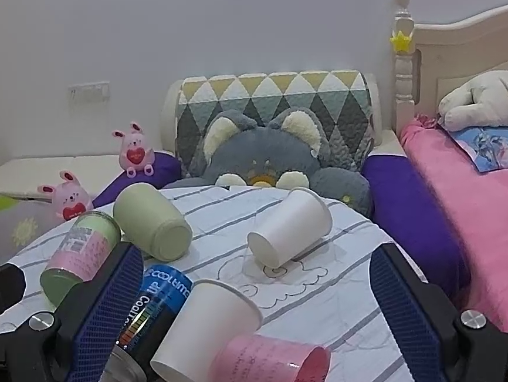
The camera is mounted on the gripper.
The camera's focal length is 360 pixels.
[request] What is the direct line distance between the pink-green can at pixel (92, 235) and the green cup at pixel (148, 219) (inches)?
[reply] about 2.9 inches
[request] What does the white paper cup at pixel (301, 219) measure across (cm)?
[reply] about 6.1 centimetres
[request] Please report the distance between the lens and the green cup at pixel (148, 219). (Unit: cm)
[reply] about 43.2 centimetres
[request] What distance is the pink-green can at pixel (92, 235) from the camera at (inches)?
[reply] about 15.6 inches
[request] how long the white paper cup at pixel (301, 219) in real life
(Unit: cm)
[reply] about 10.4 centimetres
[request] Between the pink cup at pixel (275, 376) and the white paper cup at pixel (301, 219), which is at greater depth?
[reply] the white paper cup
